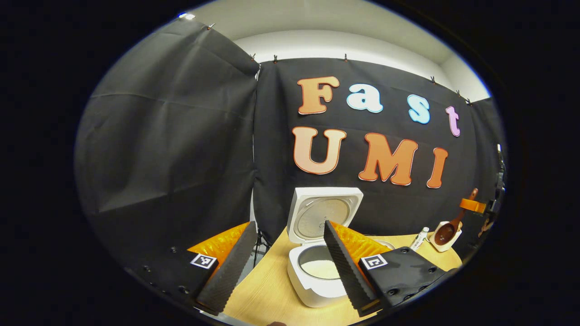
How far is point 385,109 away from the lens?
671 millimetres

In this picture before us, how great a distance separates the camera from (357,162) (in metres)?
0.758

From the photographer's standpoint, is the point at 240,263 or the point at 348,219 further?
the point at 348,219

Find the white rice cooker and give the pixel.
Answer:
[317, 281]

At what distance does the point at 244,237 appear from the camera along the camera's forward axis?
0.367ft

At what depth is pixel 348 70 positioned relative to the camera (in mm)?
714

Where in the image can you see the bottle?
(419, 237)

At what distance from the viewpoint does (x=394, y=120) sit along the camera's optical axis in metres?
0.657

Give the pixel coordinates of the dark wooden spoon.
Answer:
[446, 232]

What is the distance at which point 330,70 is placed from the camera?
75.5 centimetres

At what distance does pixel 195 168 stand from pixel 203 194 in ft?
0.478

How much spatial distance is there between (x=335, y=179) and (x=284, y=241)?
488mm

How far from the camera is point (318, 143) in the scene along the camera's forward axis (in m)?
0.844

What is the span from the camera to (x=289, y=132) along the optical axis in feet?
3.073

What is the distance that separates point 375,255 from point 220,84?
2.933 feet

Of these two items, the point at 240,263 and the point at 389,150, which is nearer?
the point at 240,263

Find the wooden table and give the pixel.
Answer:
[267, 290]

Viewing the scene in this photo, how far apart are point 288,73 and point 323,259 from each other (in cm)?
127.2

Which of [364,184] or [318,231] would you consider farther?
[364,184]

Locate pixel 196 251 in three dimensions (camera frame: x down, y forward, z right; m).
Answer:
(0.075, 0.072, -0.072)

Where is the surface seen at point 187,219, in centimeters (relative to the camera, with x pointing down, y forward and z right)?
(28.0, 46.9, -45.6)
